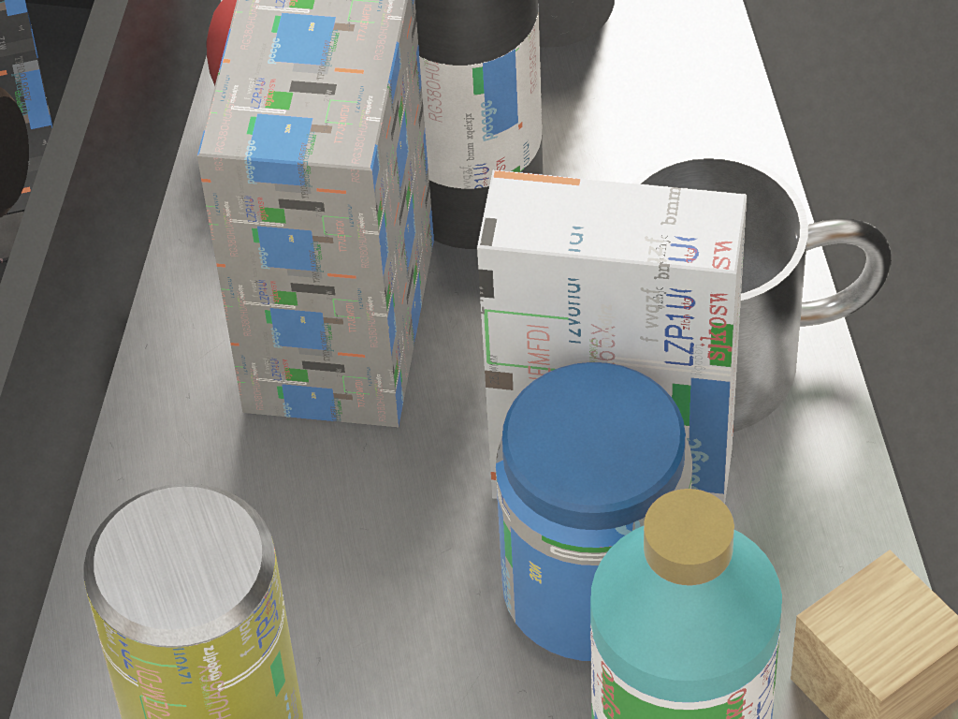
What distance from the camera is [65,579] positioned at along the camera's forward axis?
113.9 cm

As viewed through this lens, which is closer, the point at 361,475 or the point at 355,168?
the point at 355,168

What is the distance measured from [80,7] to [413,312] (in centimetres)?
24.4

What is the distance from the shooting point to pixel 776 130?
1261mm

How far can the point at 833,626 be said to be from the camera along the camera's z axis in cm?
106.0

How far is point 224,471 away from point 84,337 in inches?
3.06

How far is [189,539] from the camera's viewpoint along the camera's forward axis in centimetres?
100.2

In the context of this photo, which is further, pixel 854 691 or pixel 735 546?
pixel 854 691

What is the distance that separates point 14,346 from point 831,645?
315mm

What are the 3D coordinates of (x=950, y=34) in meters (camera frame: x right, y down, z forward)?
(0.237, -0.163, 1.464)

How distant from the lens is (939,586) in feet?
5.57

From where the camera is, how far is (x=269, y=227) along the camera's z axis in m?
1.08

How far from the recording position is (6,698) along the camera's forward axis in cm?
109.6

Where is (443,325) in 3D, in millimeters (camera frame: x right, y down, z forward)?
(-15, -14, 1206)

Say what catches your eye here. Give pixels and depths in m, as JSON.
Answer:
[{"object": "box", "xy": [320, 205], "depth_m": 1.066}]

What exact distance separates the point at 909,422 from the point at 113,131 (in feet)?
2.25

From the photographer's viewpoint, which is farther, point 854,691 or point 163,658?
point 854,691

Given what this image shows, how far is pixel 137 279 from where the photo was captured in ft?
4.01
